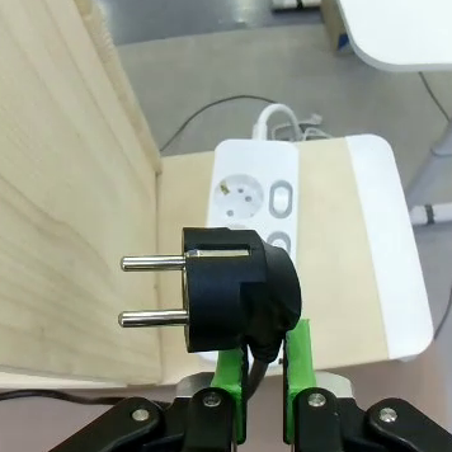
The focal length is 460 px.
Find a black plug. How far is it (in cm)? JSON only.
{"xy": [240, 281], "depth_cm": 11.8}
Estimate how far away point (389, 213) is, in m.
0.380
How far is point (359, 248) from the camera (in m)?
0.371
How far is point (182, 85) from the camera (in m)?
1.586
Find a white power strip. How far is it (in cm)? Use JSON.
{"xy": [254, 177], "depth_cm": 35.9}
